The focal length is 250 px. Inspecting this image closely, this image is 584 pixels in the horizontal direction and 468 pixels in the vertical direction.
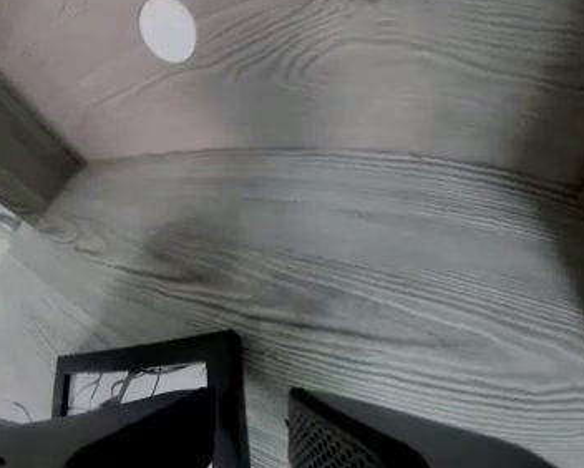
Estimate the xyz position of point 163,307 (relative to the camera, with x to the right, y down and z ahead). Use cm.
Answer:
(-8.7, 5.0, 15.1)

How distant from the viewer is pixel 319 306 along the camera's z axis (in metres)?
0.134

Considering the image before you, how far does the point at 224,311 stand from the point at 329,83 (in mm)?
156

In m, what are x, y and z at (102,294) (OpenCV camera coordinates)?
(-0.157, 0.047, 0.168)

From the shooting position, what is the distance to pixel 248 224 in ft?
0.567

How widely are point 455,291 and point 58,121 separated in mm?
439

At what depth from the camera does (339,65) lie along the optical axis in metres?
0.138

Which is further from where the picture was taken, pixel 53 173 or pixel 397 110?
pixel 53 173

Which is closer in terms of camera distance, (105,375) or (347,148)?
(105,375)

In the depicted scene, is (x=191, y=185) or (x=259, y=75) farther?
(x=191, y=185)

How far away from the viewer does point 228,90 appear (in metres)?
0.171

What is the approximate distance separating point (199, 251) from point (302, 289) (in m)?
0.080

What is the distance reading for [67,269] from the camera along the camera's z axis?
0.194 m

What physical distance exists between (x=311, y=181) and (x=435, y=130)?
0.295ft

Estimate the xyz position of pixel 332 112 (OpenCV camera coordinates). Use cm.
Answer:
(2.9, -8.3, 16.7)

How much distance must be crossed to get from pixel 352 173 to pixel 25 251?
416mm

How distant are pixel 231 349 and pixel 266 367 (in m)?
0.021

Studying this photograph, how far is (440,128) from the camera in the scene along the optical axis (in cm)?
15.0

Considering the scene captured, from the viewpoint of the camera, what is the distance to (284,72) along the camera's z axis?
0.151 meters

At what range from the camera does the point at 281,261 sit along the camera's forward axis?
0.153 m

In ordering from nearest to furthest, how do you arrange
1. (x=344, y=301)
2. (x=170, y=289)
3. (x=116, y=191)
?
(x=344, y=301)
(x=170, y=289)
(x=116, y=191)

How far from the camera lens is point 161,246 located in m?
0.180

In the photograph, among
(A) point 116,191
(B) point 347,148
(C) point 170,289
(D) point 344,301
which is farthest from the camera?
(A) point 116,191
